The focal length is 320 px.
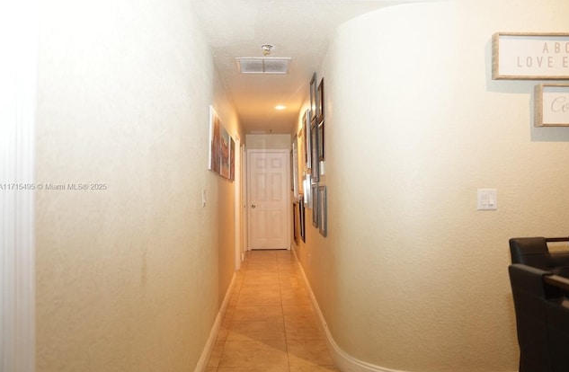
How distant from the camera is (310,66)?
298 centimetres

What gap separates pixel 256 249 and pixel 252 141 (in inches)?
85.4

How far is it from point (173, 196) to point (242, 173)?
4.30 m

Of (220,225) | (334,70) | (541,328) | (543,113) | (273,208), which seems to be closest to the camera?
(541,328)

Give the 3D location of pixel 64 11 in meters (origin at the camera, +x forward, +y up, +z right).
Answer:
(0.79, 0.43, -0.54)

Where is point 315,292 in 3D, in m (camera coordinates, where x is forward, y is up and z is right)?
(3.32, -1.09, 0.31)

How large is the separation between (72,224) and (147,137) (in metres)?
0.56

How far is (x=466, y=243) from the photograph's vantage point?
1923 millimetres

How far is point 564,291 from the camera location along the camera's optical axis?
3.44ft

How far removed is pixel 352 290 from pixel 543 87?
5.51ft

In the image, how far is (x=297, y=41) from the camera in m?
2.48

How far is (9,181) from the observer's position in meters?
0.67

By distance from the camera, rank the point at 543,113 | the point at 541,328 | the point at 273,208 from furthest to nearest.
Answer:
the point at 273,208 → the point at 543,113 → the point at 541,328

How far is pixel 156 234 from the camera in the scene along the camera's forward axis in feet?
4.54

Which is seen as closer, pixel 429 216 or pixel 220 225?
pixel 429 216

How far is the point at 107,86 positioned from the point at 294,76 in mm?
2506

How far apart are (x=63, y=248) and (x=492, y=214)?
2.11 meters

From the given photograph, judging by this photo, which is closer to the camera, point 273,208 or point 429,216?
point 429,216

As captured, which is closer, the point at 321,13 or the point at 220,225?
the point at 321,13

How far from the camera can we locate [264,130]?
20.2 ft

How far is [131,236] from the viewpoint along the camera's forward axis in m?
1.14

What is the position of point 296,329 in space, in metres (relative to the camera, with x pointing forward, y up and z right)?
(2.89, -1.28, 0.10)

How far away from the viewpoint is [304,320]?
309 centimetres
